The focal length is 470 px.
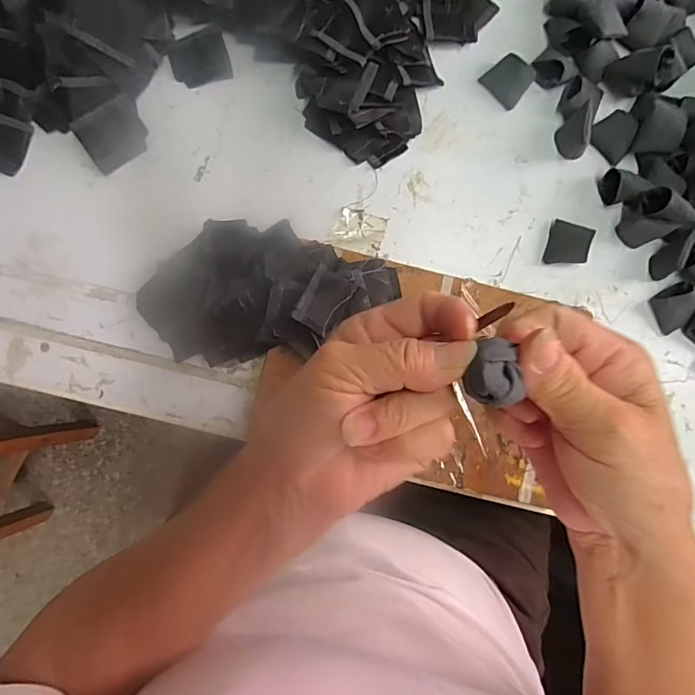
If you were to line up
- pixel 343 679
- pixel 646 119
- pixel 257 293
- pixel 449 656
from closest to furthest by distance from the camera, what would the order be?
pixel 343 679, pixel 449 656, pixel 257 293, pixel 646 119

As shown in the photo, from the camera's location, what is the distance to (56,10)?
38.0 cm

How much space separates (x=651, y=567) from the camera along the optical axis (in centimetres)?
19.9

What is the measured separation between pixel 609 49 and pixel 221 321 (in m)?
0.442

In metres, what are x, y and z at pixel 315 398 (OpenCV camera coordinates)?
(-0.012, 0.020, 0.180)

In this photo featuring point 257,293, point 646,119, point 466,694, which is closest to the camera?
point 466,694

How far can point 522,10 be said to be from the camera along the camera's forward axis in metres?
0.469

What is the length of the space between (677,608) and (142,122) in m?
0.507

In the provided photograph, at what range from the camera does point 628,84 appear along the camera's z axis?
17.26 inches

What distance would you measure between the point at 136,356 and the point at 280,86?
28.2cm

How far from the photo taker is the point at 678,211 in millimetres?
397

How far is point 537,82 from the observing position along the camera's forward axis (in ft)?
1.489

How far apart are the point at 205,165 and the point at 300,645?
1.267ft

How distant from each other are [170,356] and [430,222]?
26.5 centimetres

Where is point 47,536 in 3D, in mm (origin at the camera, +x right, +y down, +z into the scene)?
(-718, 452, 1129)

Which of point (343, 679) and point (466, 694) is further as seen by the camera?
point (466, 694)

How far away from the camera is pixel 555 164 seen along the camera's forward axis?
45.4 centimetres

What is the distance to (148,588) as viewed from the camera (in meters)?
0.222

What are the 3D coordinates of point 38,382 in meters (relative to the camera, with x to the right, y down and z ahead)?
(-0.266, 0.030, 0.407)

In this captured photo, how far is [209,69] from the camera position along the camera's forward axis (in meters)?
0.440

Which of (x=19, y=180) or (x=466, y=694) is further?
(x=19, y=180)

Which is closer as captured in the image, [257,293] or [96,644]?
[96,644]

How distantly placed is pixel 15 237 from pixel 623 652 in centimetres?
52.7
